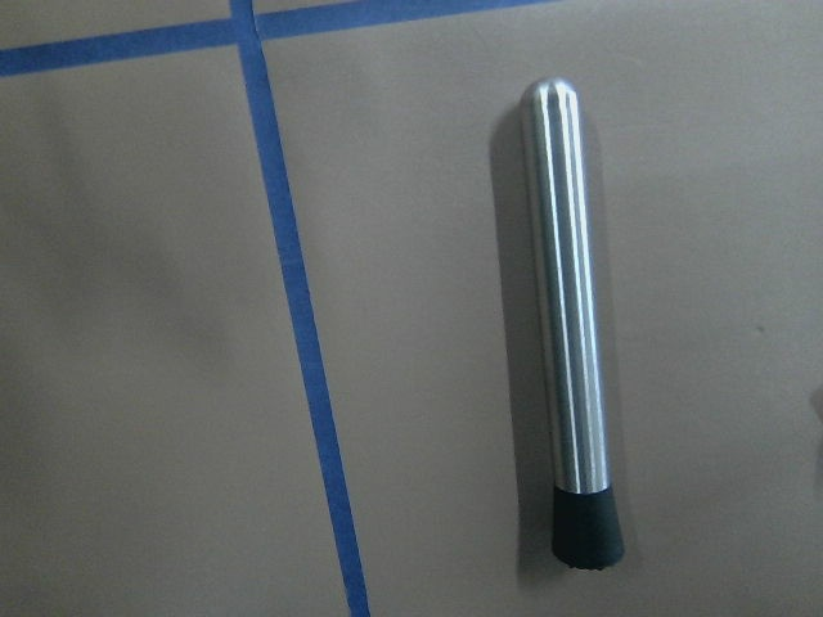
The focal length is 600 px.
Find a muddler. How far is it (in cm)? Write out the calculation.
Location: (566, 323)
Endpoints: (542, 81), (590, 568)
Apparent size = √((590 − 542)² + (568 − 81)²) = 489 px
Real size ≈ 20.8 cm
Distance = focal length × real size ÷ apparent size = 600 × 20.8 ÷ 489 = 25.5 cm
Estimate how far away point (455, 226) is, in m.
0.26
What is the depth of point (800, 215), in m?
0.27
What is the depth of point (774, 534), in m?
0.30
